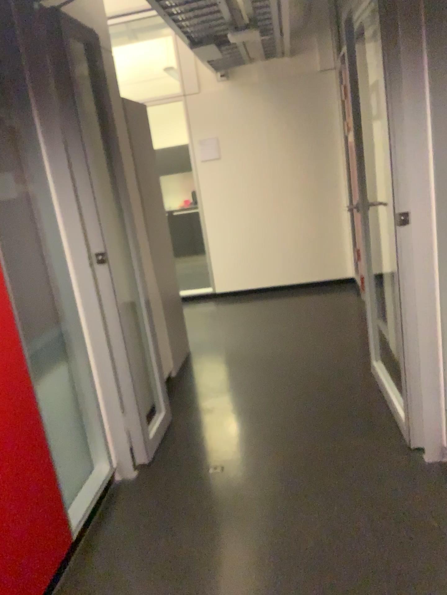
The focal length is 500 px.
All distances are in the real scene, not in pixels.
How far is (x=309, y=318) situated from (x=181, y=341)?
126 cm

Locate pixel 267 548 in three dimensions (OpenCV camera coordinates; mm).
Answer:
(165, 941, 1826)

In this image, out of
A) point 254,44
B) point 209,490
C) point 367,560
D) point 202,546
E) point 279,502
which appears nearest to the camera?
point 367,560

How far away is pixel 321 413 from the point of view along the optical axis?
2.72 m

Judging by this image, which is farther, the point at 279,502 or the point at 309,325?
the point at 309,325

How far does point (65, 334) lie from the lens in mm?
2205

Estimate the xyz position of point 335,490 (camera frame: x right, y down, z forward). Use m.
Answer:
(0.47, 0.83, 2.08)

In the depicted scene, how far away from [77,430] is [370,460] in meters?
1.33

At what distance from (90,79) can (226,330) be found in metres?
2.45

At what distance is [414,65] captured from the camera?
5.99ft

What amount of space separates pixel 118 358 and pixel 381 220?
70.7 inches

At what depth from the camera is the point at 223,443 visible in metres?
2.57

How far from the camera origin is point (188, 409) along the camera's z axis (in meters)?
3.00

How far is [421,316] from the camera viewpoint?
2.04m

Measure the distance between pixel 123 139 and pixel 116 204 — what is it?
1.70 feet

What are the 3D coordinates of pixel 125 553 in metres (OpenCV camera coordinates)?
(-0.37, 1.00, 1.91)

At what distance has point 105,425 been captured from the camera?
2.35 meters

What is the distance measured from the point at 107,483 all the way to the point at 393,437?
1.38 m

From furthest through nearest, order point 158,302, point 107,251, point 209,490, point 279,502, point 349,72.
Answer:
point 158,302 → point 349,72 → point 107,251 → point 209,490 → point 279,502

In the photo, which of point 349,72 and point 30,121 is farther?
point 349,72

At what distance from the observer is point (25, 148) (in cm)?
200

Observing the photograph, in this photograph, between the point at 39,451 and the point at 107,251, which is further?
the point at 107,251

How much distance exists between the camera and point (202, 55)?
3.79 m
